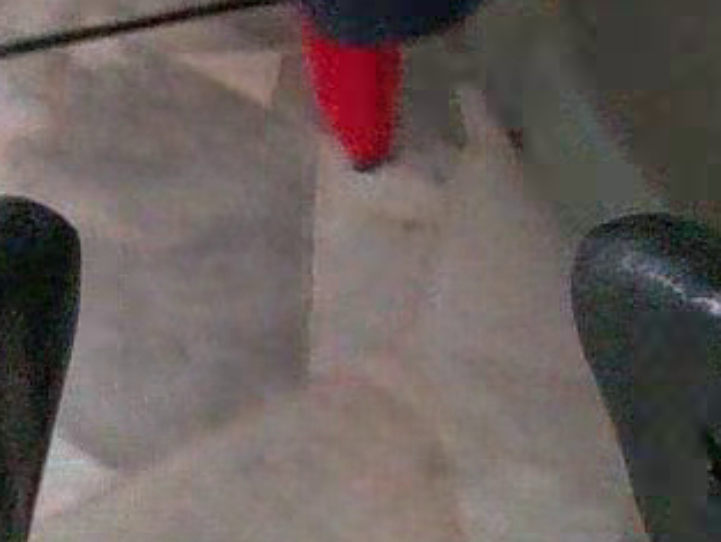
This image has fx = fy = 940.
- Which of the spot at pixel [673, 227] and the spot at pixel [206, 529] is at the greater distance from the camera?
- The spot at pixel [206, 529]
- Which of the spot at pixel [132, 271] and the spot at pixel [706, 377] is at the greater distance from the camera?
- The spot at pixel [132, 271]
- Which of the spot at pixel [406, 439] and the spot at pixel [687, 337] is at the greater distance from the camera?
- The spot at pixel [406, 439]
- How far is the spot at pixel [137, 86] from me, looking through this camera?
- 1022 mm
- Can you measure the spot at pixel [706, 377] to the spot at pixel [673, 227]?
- 17 mm
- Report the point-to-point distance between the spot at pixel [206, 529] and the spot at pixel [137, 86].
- 506 mm
